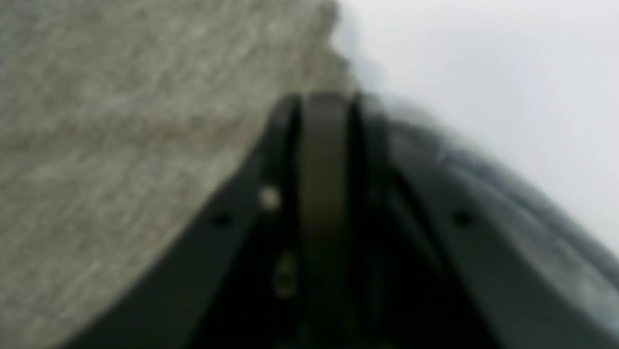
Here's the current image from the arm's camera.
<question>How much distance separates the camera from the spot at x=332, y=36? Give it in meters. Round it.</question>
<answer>About 0.13 m</answer>
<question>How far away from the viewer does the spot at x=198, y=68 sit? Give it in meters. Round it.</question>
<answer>About 0.13 m</answer>
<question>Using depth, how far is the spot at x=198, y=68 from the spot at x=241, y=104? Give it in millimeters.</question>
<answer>About 14 mm</answer>
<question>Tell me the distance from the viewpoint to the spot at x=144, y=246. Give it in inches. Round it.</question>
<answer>About 5 in</answer>
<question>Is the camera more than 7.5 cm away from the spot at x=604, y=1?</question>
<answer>Yes</answer>
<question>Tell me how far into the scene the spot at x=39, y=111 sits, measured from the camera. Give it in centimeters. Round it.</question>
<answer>About 14 cm</answer>
